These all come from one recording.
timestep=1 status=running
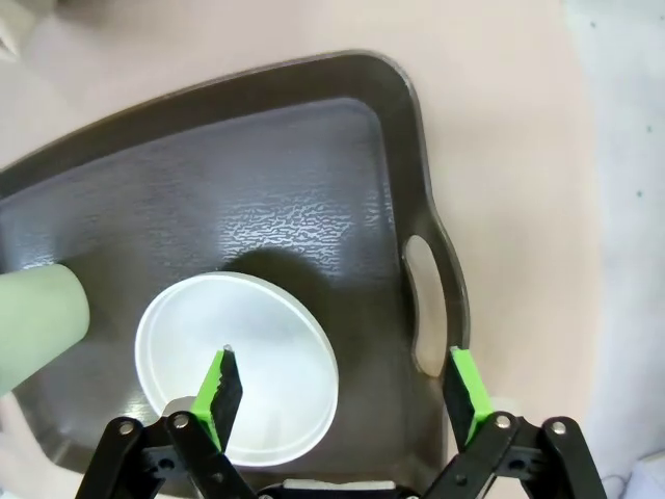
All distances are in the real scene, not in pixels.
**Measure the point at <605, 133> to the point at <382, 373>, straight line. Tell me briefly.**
Roughly 21.5 cm.

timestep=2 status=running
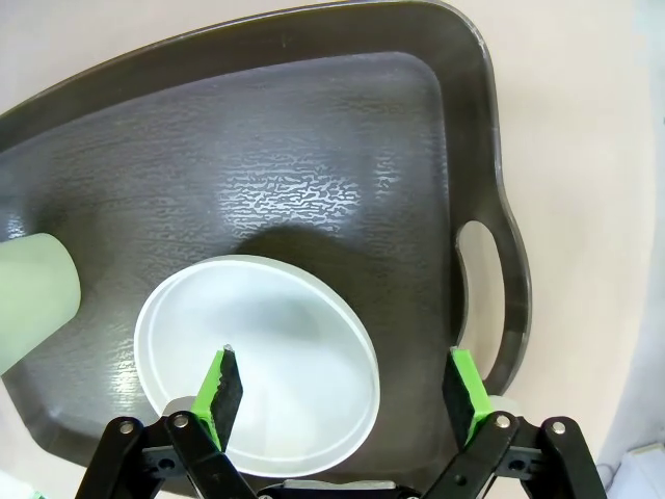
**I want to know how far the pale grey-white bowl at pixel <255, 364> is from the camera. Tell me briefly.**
17.1 cm, roughly.

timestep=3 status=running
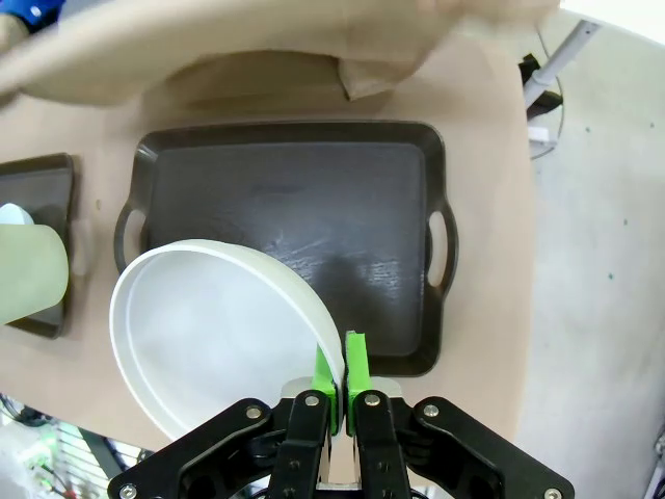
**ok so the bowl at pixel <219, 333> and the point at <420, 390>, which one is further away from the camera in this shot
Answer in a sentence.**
That would be the point at <420, 390>.

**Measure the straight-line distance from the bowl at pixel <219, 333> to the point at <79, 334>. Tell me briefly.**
Approximately 45.2 cm.

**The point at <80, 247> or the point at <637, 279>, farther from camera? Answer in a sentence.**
It would be the point at <637, 279>.

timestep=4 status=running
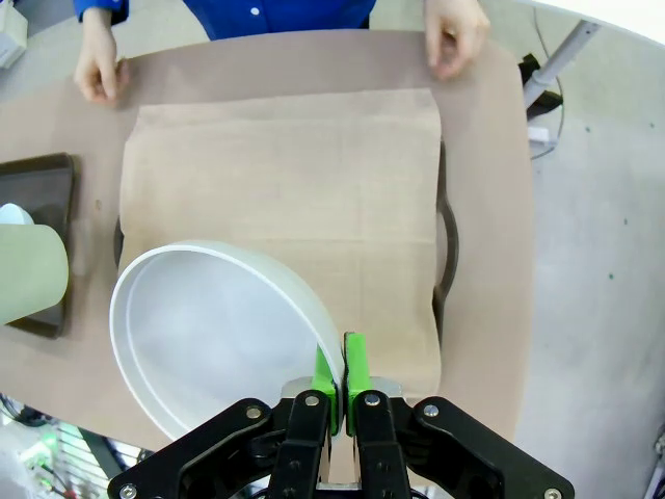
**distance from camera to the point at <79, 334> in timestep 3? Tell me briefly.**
Maybe 47.3 cm.

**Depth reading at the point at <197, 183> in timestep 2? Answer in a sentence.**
It's 18.8 cm away.

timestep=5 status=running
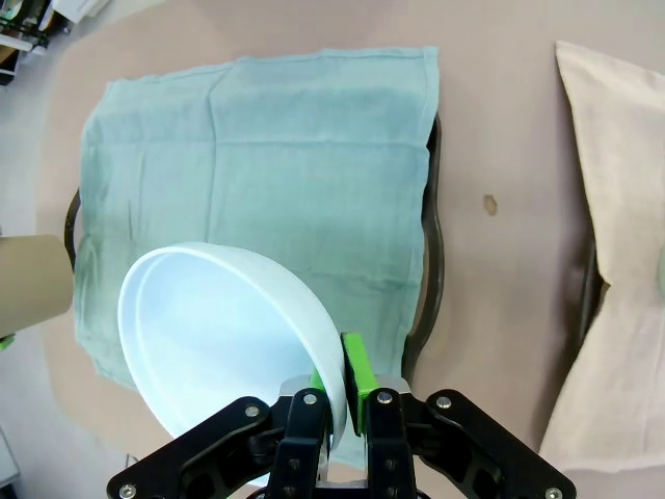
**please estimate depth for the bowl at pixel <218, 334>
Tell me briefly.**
Depth: 16.9 cm.

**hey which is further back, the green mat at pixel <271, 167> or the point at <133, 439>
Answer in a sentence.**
The farther one is the point at <133, 439>.

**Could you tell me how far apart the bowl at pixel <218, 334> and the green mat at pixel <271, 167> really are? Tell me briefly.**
Around 18.5 cm.

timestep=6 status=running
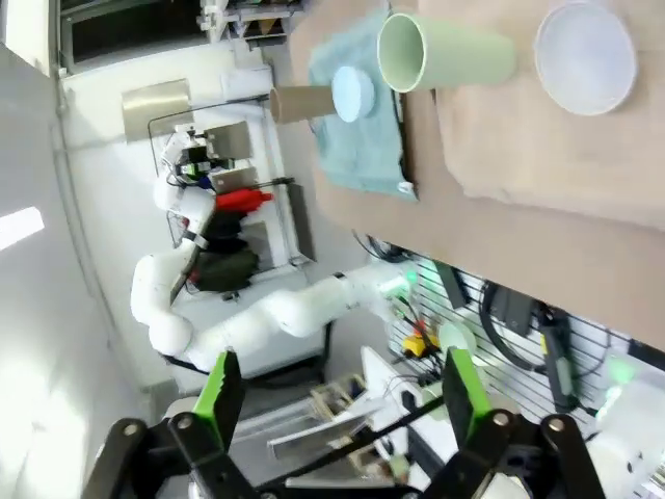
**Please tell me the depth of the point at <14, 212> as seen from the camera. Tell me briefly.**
Maybe 254.4 cm.

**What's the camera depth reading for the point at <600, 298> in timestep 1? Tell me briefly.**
Roughly 21.3 cm.

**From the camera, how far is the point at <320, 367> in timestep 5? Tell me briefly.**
Approximately 11.2 cm.

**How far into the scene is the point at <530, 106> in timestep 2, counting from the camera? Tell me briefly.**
Around 16.3 cm.

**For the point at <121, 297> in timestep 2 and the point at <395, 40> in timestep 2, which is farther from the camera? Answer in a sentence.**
The more distant is the point at <121, 297> in timestep 2.

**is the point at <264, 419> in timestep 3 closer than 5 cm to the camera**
No

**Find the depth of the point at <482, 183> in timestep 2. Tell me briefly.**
Looks like 15.8 cm.

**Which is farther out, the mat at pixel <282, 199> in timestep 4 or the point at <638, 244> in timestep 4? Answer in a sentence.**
I'd go with the point at <638, 244> in timestep 4.

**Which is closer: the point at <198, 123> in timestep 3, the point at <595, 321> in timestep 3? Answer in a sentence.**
The point at <198, 123> in timestep 3 is closest.

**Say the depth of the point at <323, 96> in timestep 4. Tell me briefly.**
44.2 cm or so.

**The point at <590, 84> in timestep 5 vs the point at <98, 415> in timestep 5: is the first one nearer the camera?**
Yes

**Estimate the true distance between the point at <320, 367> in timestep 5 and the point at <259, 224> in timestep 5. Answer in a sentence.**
It's about 22.7 cm.

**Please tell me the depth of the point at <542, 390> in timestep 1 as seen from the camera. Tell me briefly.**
Roughly 22.9 cm.

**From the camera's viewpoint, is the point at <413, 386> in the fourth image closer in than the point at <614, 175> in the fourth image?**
Yes

